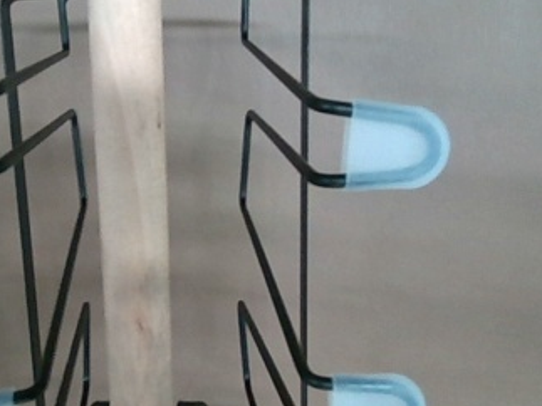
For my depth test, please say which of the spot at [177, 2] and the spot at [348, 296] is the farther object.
spot at [348, 296]
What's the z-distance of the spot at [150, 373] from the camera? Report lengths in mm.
130
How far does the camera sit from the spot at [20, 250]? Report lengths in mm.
368
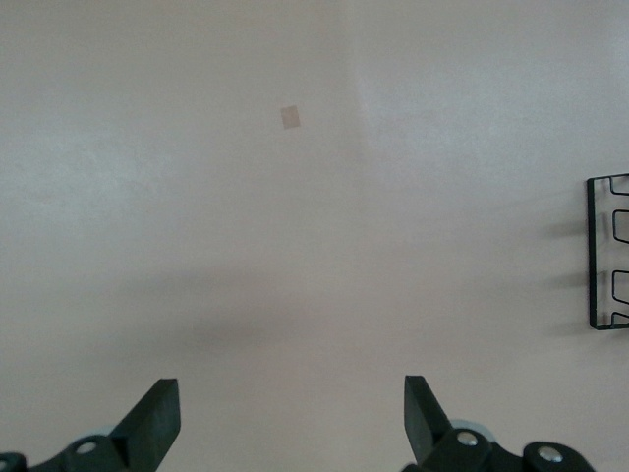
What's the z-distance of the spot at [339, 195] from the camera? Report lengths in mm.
556
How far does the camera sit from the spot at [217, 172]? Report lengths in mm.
556
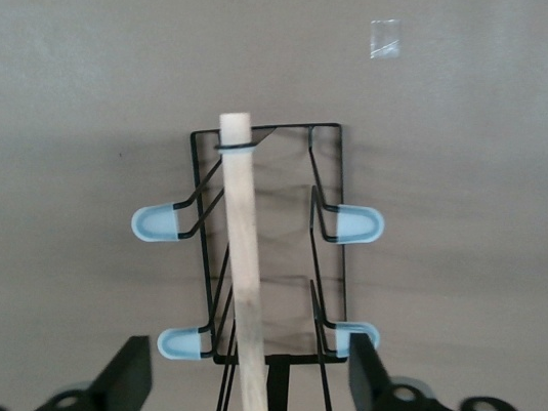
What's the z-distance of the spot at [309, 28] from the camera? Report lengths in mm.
325
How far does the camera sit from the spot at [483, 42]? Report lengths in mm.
319
